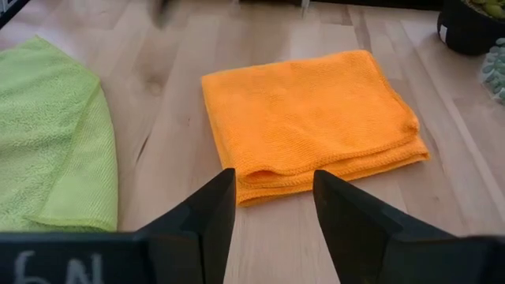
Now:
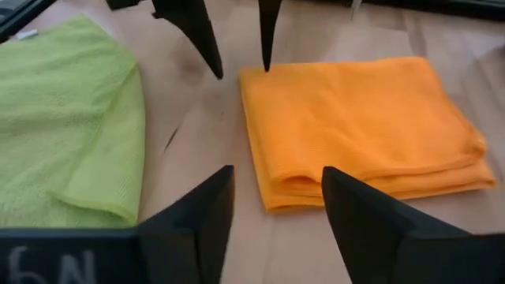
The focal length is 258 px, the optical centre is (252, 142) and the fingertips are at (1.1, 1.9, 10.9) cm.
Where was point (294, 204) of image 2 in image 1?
[261, 196]
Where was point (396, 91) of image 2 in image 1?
[343, 83]
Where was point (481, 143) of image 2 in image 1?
[414, 122]
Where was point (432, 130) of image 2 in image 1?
[376, 115]
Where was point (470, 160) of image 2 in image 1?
[408, 138]
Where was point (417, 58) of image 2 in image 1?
[360, 51]
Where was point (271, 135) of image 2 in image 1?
[235, 135]
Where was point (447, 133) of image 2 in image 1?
[389, 116]
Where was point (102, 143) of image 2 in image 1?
[75, 162]
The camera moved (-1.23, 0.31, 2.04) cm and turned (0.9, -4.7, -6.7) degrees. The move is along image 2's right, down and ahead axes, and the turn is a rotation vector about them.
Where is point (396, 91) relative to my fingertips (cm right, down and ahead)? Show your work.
Match in image 1: (343, 83)
Lens distortion: small
Without the rotation = (343, 83) rotated by (-0.9, 4.7, 6.7) degrees = (374, 98)
Parallax in x = 374 - 396 = -22 px
Pixels from centre = 374 - 252 = 122 px
Depth = (focal length · move right - pixels from centre · move ahead) / parallax = (258 · (-1.23) - 122 · 2.04) / (-22) = (-317.34 - 248.88) / (-22) = -566.22 / (-22) = 25.7 cm
Right of the camera ≈ 14.5 cm
Down from the camera ≈ -5.1 cm
Offset = (right, down, depth) - fingertips = (14.5, -5.1, 25.7) - (1.1, 1.9, 10.9) = (13.4, -7.0, 14.8) cm
If I closed now, would that point be between the fingertips? no
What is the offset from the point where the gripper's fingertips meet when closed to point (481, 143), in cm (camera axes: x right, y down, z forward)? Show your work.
Match in image 1: (414, 122)
Lens distortion: small
Without the rotation = (414, 122) rotated by (-0.9, 4.7, 6.7) degrees = (446, 146)
Parallax in x = 446 - 481 = -35 px
Pixels from centre = 446 - 252 = 194 px
Depth = (focal length · move right - pixels from centre · move ahead) / parallax = (258 · (-1.23) - 194 · 2.04) / (-35) = (-317.34 - 395.76) / (-35) = -713.1 / (-35) = 20.4 cm
Right of the camera ≈ 18.4 cm
Down from the camera ≈ 0.0 cm
Offset = (right, down, depth) - fingertips = (18.4, 0.0, 20.4) - (1.1, 1.9, 10.9) = (17.3, -1.9, 9.5) cm
If I closed now, would that point be between the fingertips? no
